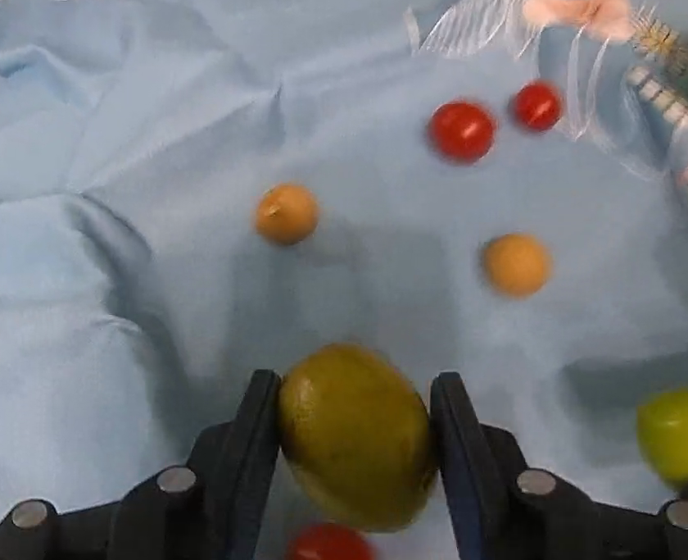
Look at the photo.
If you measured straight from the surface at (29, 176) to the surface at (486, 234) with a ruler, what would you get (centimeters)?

24.6 centimeters

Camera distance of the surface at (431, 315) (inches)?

7.8 inches

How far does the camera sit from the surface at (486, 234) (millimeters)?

214 millimeters

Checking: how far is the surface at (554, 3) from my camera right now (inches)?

10.6 inches

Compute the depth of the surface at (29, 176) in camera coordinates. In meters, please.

0.240 meters

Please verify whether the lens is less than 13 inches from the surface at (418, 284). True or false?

true

